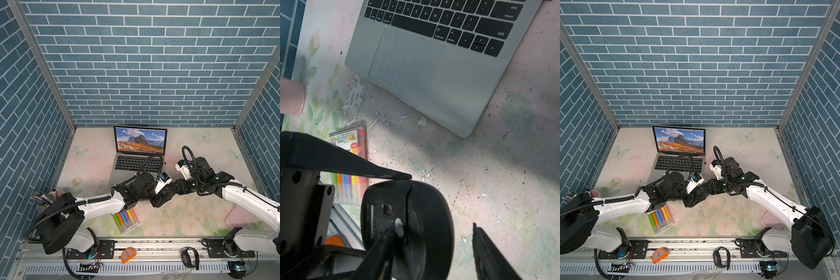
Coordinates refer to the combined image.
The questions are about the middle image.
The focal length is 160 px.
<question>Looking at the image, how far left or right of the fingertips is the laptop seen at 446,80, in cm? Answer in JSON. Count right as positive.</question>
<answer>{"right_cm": 2.0}</answer>
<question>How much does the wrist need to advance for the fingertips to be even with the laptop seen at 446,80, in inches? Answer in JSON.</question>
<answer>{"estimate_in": 6.5}</answer>
